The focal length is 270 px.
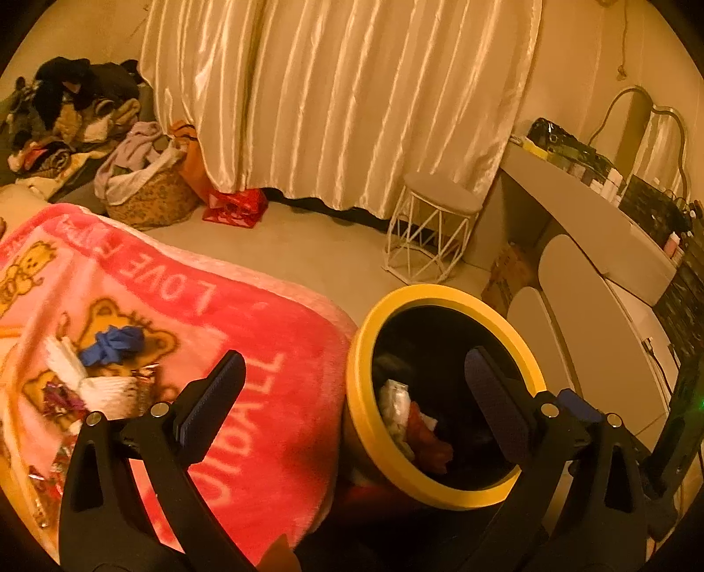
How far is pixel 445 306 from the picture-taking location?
0.340 m

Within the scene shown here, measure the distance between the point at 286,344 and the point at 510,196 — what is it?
1.336 metres

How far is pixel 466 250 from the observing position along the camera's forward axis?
4.664 ft

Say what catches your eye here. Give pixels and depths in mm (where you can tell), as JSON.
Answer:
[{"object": "dressing table", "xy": [585, 211]}, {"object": "long satin curtain", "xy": [339, 97], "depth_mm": 1027}, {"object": "stool", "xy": [436, 229]}]

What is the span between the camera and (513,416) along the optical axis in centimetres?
6.6

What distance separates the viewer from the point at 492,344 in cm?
34.1

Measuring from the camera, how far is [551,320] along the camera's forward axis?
57.4cm

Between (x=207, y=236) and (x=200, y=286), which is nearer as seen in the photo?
(x=200, y=286)

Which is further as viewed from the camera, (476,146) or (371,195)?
(371,195)

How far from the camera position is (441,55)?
846 mm

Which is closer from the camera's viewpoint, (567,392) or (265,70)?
(567,392)

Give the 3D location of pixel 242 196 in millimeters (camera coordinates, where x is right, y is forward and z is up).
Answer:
(-585, 1310, 443)

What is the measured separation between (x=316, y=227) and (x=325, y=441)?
1284mm

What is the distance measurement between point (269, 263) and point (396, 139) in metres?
0.814

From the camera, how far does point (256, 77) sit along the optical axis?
38.04 inches

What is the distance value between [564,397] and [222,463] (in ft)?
1.000

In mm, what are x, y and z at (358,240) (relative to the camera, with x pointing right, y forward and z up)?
(32, 1408, 208)

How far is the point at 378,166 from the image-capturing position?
1.226m
